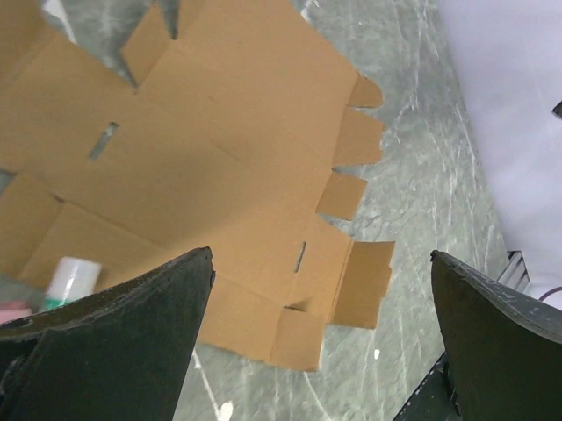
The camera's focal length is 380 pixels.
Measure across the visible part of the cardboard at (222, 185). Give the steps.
Actual span ≈ 25.8 cm
Endpoints: (10, 185), (365, 185)
Apparent span = 365 - 10 = 355 px
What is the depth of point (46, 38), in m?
0.224
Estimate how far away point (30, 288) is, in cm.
20.1
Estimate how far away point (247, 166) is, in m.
0.315
